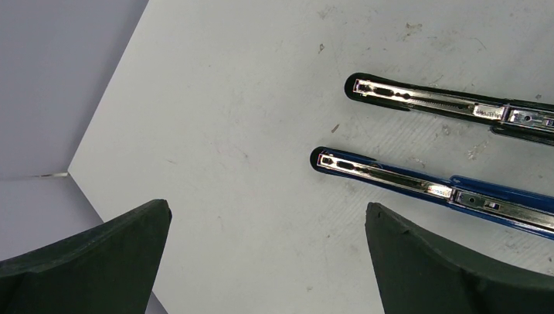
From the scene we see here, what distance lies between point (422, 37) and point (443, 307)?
315 mm

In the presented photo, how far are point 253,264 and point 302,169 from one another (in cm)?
14.7

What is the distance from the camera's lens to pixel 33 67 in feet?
1.548

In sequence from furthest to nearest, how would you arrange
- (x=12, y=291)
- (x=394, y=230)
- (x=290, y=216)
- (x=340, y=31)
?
(x=290, y=216)
(x=340, y=31)
(x=394, y=230)
(x=12, y=291)

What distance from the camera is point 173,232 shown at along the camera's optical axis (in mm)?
507

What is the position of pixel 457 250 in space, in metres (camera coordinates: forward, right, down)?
(0.089, 0.049, 0.025)

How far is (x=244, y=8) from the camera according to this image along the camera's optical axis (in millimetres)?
432

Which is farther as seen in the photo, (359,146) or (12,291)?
(359,146)

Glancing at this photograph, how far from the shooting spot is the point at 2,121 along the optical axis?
489 mm

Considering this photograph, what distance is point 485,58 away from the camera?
0.307 meters

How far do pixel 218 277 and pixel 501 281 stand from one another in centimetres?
45.0

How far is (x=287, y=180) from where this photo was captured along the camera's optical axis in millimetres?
410

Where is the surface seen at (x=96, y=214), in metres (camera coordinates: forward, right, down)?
(0.602, -0.329, 0.105)

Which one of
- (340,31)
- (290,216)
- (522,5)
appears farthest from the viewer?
(290,216)

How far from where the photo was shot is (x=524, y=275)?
0.227 feet

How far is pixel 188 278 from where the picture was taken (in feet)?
1.630

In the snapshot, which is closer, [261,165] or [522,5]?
[522,5]

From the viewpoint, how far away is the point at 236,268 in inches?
17.86

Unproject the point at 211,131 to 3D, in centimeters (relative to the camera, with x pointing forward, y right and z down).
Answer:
(46.5, -9.1, -3.4)

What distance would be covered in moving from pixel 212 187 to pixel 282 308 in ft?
0.610

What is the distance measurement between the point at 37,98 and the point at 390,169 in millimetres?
517

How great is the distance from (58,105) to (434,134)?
0.553m

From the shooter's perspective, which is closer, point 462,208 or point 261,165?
point 462,208
